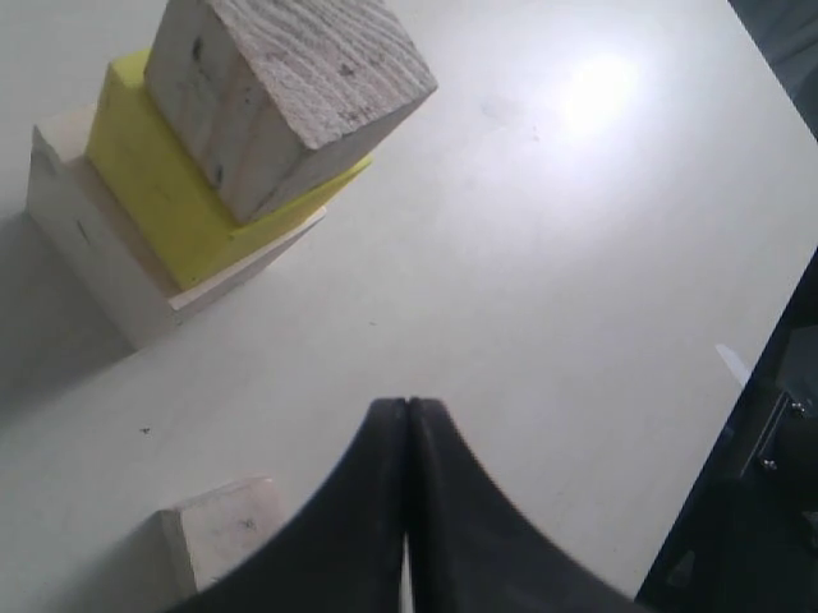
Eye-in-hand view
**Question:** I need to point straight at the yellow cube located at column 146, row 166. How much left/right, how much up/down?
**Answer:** It needs 3.2 inches to the left and 1.4 inches up.

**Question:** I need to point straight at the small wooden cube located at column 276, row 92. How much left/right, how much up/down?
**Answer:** It needs 1.2 inches to the left and 2.4 inches up.

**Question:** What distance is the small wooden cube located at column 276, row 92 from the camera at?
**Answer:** That's 5.6 inches.

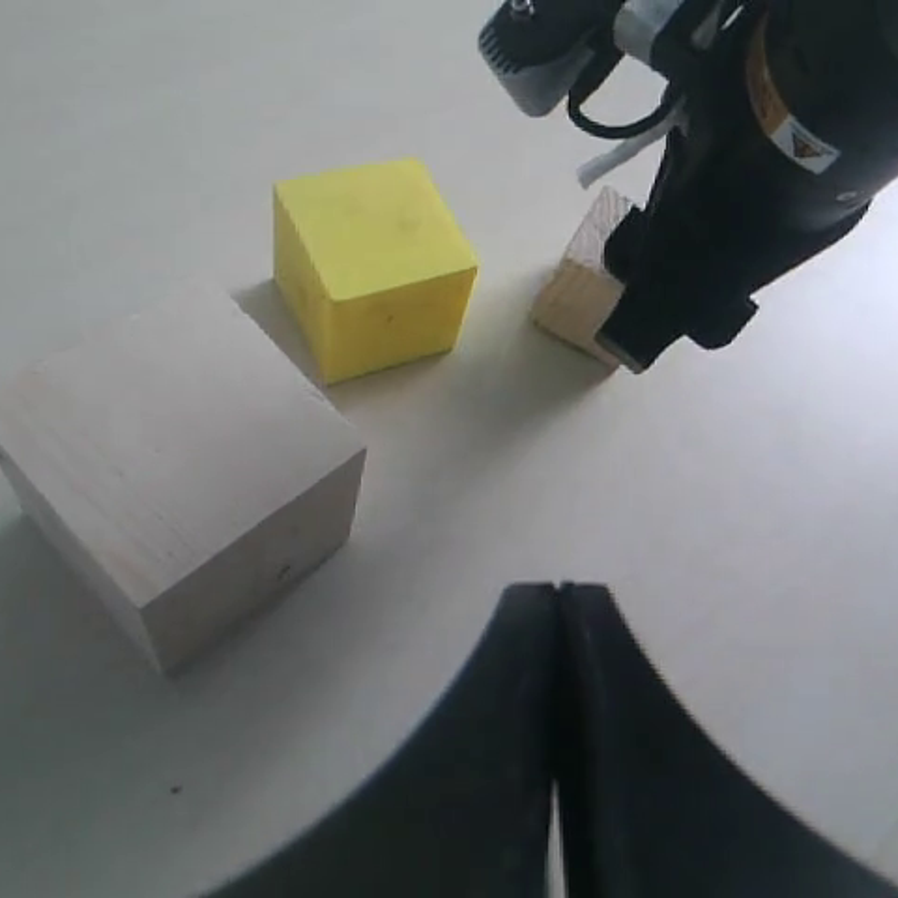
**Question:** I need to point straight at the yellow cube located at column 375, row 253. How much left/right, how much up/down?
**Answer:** It needs 2.8 inches to the left and 0.2 inches up.

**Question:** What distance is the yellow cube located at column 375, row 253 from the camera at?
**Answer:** That's 13.7 inches.

